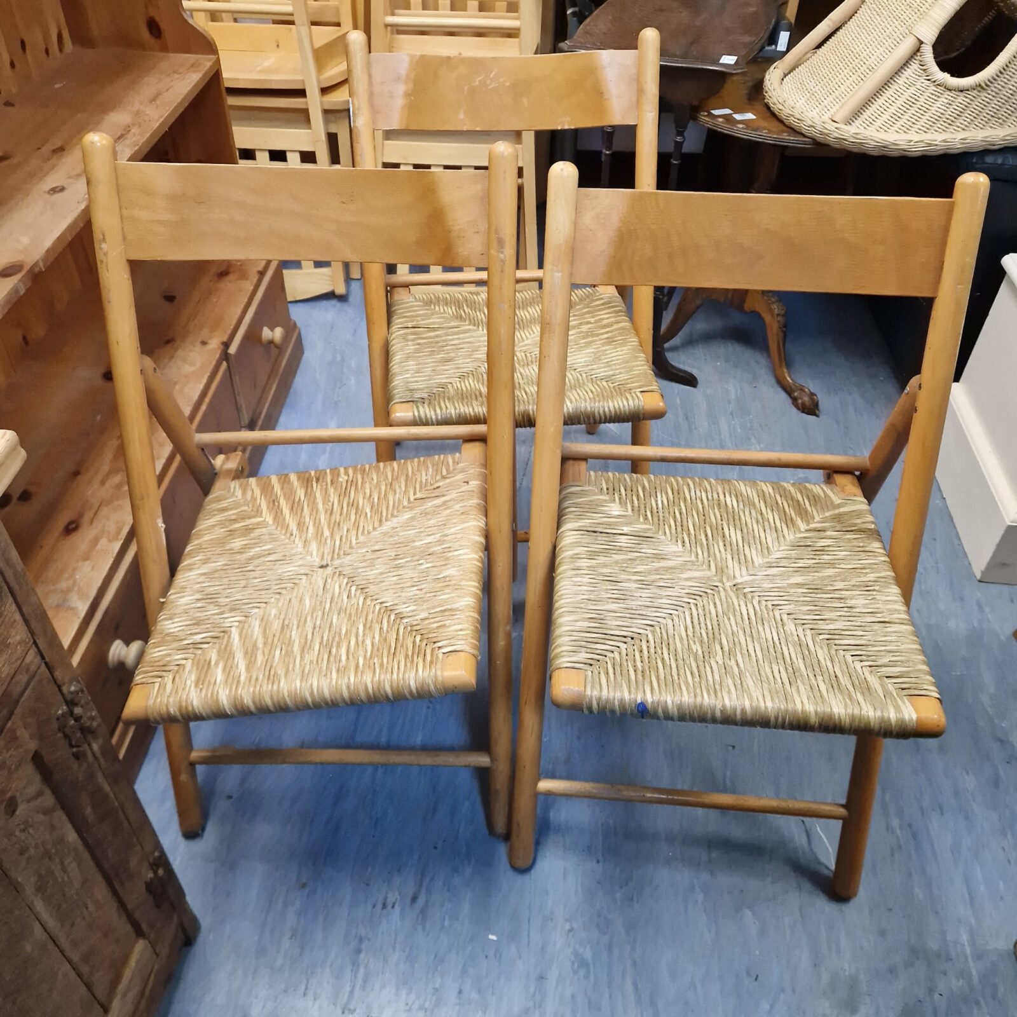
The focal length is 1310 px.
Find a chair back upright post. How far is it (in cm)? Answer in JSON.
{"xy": [544, 503], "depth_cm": 140.2}
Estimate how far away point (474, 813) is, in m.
1.639
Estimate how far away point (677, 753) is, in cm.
170.9
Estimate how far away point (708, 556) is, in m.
1.417
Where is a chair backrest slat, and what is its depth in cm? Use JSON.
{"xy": [762, 240], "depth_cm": 132.4}
